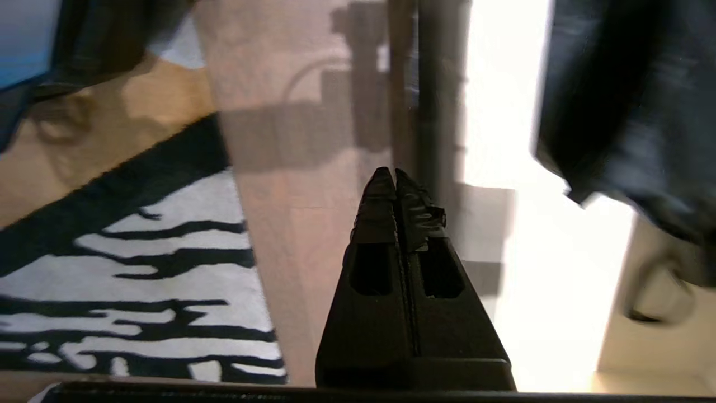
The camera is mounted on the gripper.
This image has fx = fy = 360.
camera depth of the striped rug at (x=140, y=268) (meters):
0.71
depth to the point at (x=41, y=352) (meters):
0.85
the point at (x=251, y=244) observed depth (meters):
0.66
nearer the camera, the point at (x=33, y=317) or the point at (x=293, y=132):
point at (x=293, y=132)
